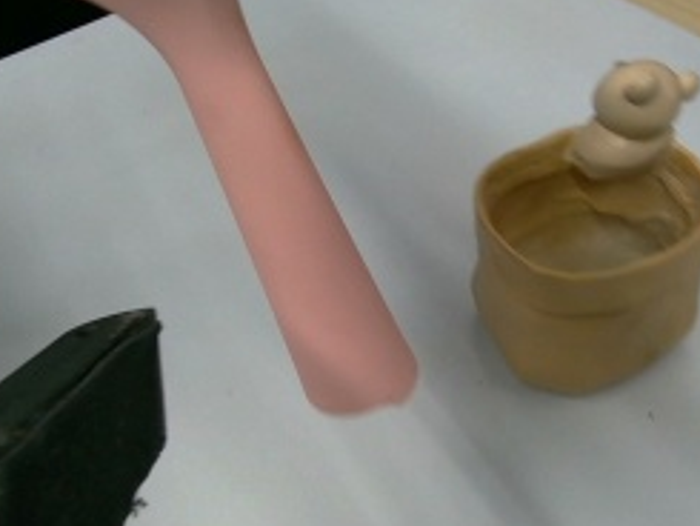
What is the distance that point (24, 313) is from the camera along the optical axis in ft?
1.027

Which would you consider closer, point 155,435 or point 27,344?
point 155,435

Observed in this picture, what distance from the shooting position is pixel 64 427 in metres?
0.065

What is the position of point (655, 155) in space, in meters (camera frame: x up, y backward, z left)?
(0.036, -0.205, -0.103)

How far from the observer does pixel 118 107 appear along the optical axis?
41.1 cm

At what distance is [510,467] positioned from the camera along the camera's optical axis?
223 mm

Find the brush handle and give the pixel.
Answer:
(292, 232)

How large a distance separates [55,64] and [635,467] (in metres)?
0.448

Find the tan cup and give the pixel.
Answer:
(595, 267)

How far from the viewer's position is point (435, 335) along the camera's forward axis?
0.264 m

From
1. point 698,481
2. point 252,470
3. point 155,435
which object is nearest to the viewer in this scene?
point 155,435

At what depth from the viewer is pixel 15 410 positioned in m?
0.063

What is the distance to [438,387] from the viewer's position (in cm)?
24.9

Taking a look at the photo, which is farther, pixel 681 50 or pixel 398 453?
pixel 681 50

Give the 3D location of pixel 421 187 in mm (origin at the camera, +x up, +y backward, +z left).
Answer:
(39, -320, -37)

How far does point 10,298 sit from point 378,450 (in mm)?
208

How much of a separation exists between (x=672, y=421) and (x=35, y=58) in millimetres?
472

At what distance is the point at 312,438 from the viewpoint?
245 mm

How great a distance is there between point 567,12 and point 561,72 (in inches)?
2.44
